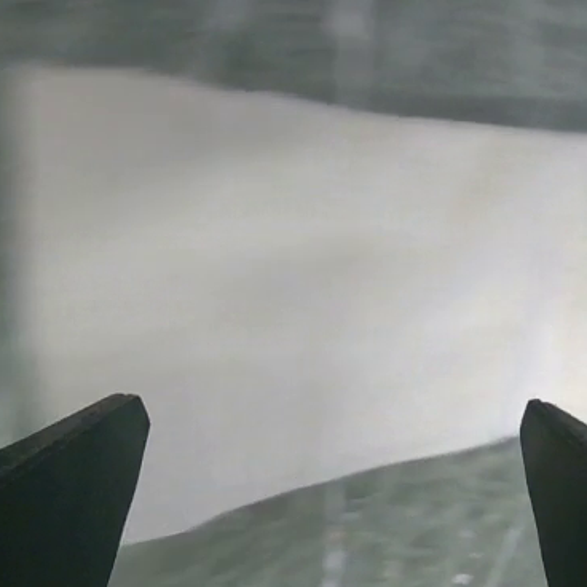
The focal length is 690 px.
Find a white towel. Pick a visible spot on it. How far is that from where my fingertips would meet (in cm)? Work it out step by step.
Where the fingertips would meet: pixel (330, 410), depth ~ 14.9 cm
White towel: pixel (338, 276), depth ~ 29.6 cm
Ahead = object depth - fingertip depth = 29.6 - 14.9 = 14.7 cm
Right of the fingertips ~ -0.2 cm
Down from the fingertips ~ -4.0 cm
Total distance = sqrt(ahead**2 + right**2 + down**2) = sqrt(14.7**2 + (-0.2)**2 + (-4.0)**2) = 15.2 cm
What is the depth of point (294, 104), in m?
0.266
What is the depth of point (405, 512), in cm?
35.4
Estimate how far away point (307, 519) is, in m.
0.324
